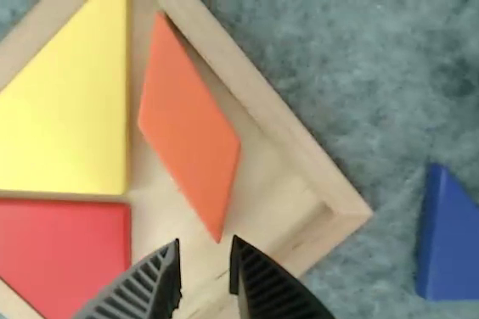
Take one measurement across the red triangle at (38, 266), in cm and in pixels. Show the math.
Actual size ~ 4.1 cm
Edge pixels: (37, 312), (40, 200)
Size in pixels = sqrt((40 - 37)**2 + (312 - 200)**2) = 112 px
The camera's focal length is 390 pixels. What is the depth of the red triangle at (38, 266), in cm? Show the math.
Distance from the camera = focal length * actual size / size in pixels = 390 * 4.1 / 112 = 14.3 cm
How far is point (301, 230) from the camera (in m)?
0.136
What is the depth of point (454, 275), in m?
0.131
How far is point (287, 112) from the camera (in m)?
0.122
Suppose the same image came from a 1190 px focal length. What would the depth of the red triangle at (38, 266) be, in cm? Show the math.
Distance from the camera = focal length * actual size / size in pixels = 1190 * 4.1 / 112 = 43.6 cm
